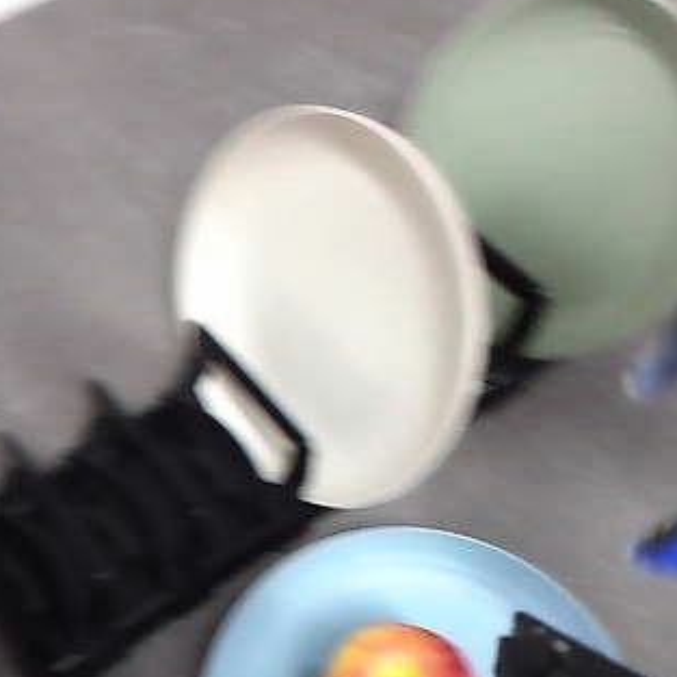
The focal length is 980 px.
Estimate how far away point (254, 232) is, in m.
0.531
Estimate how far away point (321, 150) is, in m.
0.477
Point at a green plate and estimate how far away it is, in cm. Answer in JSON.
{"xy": [572, 113], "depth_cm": 53.7}
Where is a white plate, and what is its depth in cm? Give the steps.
Location: (327, 256)
Endpoints: (233, 133), (448, 450)
Span in pixels = √((448 - 233)² + (450 - 133)²) = 383 px
True span ≈ 19.1 cm
Depth = focal length · true span / span in pixels = 980 · 19.1 / 383 = 48.9 cm
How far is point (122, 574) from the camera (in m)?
0.523
